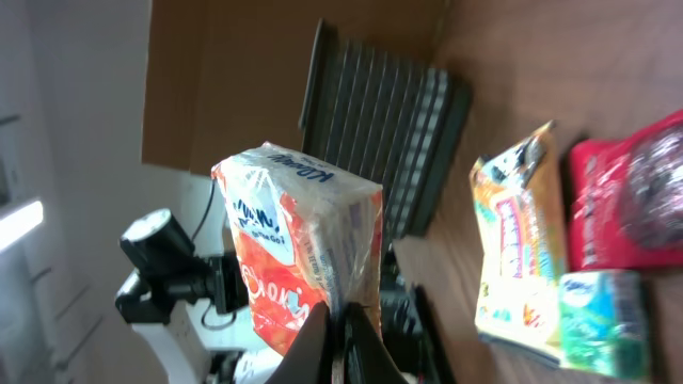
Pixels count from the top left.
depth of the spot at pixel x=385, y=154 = 0.641 m
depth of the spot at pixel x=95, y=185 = 2.419 m
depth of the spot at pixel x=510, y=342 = 0.336 m
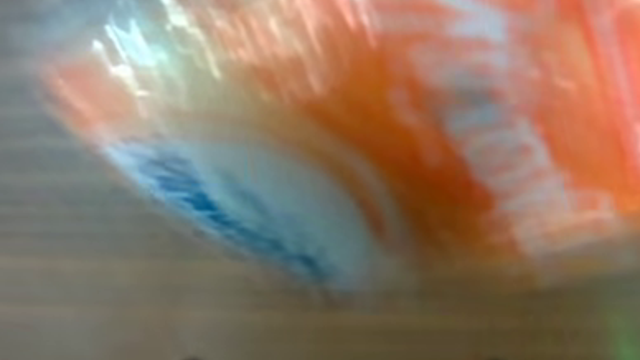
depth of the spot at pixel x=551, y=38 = 0.069 m
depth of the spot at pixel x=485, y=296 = 0.116 m
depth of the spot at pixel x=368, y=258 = 0.111 m
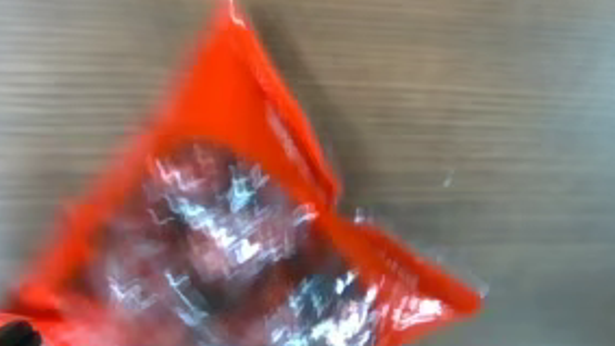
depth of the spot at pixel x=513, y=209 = 0.237 m
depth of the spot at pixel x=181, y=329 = 0.222 m
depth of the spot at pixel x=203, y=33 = 0.206 m
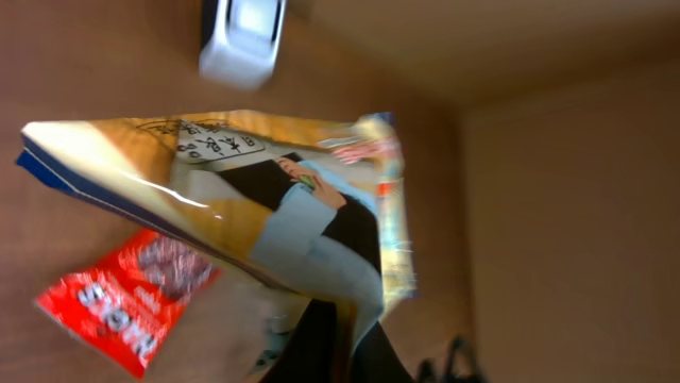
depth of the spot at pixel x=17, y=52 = 0.318 m
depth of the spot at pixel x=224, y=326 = 0.432 m
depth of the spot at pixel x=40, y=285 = 0.310 m
